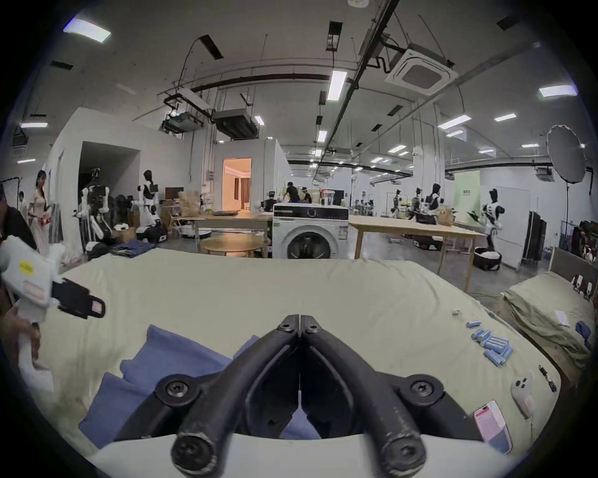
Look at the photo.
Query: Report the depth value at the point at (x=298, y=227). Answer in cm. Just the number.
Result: 133.4
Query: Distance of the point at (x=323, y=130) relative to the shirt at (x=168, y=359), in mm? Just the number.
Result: 7239
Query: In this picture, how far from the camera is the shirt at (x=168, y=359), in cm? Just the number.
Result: 23.9
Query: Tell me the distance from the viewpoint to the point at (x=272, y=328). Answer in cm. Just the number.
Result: 40.8
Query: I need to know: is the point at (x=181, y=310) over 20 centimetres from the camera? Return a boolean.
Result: true
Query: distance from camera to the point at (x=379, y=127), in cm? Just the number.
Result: 760.6
